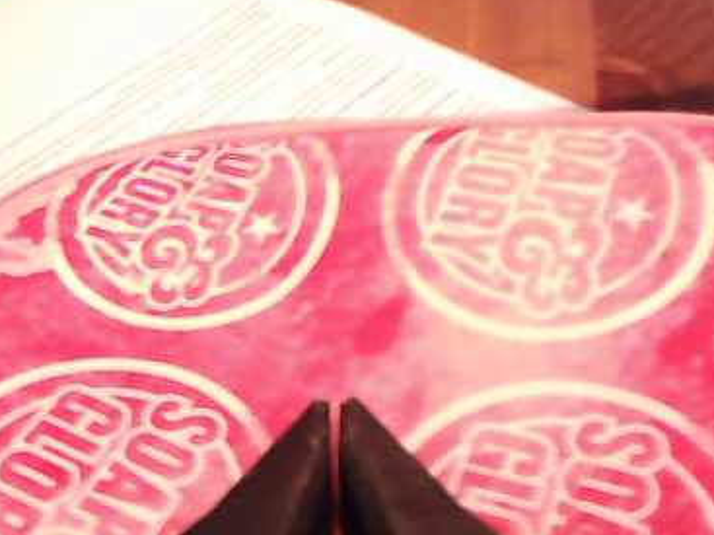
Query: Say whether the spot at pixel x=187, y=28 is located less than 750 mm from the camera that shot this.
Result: Yes
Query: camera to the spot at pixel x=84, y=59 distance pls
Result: 344 mm from the camera.
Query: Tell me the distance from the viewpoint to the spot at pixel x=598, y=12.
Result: It's about 354 mm away.
